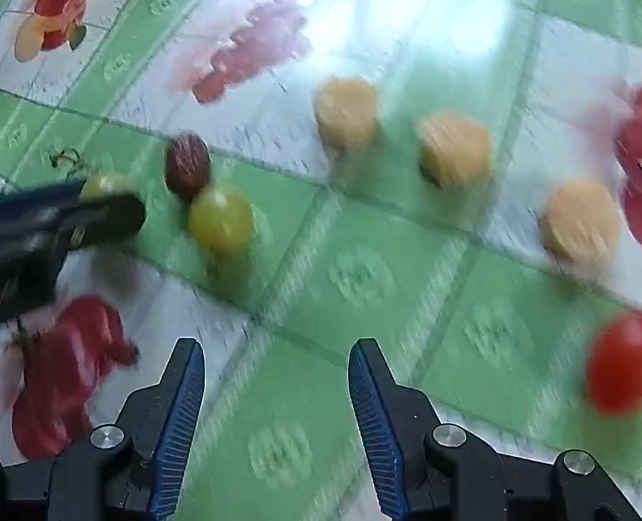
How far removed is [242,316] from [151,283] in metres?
0.04

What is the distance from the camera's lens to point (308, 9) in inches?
8.55

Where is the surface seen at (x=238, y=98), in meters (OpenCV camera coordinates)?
(-0.039, -0.078, 0.203)

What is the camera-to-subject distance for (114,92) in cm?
23.1

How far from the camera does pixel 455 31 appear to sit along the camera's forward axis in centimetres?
19.1

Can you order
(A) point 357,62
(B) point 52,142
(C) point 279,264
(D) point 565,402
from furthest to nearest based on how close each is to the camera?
(B) point 52,142
(A) point 357,62
(C) point 279,264
(D) point 565,402

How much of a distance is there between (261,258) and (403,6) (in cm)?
15.3

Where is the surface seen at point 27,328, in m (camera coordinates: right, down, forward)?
(-0.145, 0.036, 0.185)

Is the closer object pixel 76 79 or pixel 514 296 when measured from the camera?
pixel 514 296

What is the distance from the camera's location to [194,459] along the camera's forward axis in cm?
14.9

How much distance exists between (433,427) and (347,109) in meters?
0.12

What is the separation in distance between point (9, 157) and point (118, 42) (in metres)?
0.11

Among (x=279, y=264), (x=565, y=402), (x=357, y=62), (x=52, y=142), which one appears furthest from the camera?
(x=52, y=142)

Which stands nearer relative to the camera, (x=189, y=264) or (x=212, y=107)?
(x=189, y=264)

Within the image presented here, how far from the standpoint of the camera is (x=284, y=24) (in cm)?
21.7

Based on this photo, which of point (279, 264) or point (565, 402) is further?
point (279, 264)

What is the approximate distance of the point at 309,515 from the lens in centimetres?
13.4

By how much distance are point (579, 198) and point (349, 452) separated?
11.8 cm

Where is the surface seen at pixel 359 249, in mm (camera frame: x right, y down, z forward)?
(14, -4, 164)

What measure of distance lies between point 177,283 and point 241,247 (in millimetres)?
31

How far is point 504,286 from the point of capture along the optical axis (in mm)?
148

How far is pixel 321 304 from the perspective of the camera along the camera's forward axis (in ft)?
0.52

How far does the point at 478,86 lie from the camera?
0.18 metres
